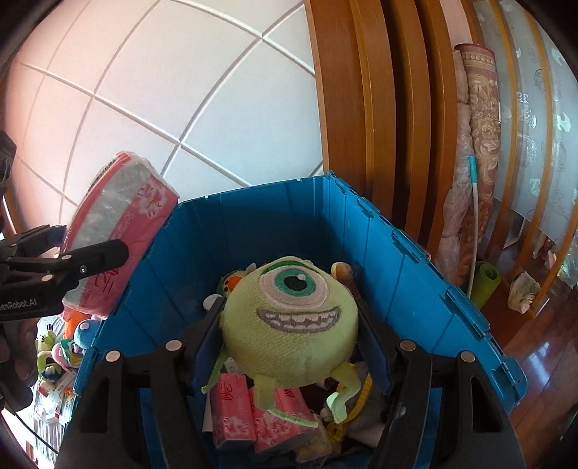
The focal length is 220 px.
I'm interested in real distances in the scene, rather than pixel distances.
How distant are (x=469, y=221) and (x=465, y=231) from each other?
6.2 centimetres

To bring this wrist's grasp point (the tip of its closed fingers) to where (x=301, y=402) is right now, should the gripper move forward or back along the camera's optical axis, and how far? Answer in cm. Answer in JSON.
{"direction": "forward", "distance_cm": 13.2}

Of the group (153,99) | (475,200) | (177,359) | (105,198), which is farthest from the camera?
(475,200)

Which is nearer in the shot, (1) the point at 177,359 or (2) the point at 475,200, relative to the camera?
(1) the point at 177,359

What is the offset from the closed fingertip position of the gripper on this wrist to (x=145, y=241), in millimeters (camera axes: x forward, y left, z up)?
(3, 100, 39)

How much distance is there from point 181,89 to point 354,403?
858 mm

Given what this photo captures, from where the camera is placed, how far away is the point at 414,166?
0.594 metres

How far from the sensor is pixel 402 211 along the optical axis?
0.691 meters

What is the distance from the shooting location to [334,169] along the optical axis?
0.611m

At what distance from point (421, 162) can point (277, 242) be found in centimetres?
52.5

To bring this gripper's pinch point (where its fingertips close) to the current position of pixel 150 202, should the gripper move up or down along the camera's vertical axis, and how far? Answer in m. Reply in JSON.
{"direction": "up", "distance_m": 0.065}

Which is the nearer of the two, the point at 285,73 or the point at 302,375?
the point at 302,375

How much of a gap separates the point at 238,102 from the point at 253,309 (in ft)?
2.199

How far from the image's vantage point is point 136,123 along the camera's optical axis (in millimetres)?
514

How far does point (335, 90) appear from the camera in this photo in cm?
48.4

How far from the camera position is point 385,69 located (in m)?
0.420

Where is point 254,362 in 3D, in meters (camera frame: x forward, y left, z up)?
(0.078, 0.013, -0.046)

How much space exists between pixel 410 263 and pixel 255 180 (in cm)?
57.7

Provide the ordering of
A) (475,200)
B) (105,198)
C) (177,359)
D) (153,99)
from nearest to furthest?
(177,359) < (105,198) < (153,99) < (475,200)

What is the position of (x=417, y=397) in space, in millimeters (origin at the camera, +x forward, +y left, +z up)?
(47, -39, -46)

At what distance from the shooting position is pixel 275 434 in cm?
21.3

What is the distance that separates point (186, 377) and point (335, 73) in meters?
0.661

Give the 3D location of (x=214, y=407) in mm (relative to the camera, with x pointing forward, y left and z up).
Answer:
(265, 117, -254)

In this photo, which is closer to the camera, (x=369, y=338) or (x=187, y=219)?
(x=369, y=338)

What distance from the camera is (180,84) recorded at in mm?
488

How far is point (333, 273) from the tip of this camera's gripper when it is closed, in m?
0.269

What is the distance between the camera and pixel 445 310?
0.179m
